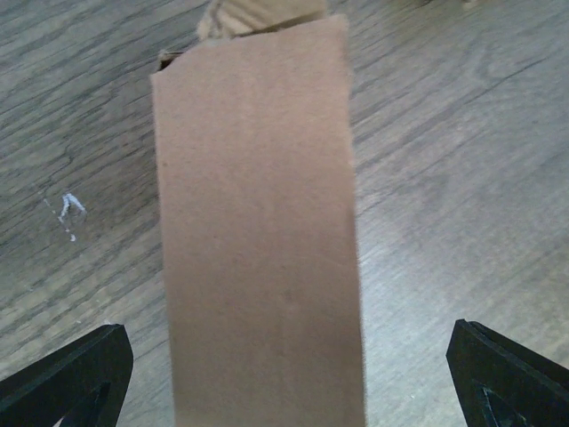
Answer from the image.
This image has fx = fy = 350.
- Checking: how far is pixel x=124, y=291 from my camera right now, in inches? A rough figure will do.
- It's roughly 7 in from the lens.
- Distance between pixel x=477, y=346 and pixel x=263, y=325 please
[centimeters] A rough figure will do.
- About 5 cm apart.
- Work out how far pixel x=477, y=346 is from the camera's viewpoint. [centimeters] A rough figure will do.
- 8 cm from the camera.
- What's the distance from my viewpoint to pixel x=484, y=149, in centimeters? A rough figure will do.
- I'd say 22 cm.
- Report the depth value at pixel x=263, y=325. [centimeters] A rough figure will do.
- Around 8 cm.
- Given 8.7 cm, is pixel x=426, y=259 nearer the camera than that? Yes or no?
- No.
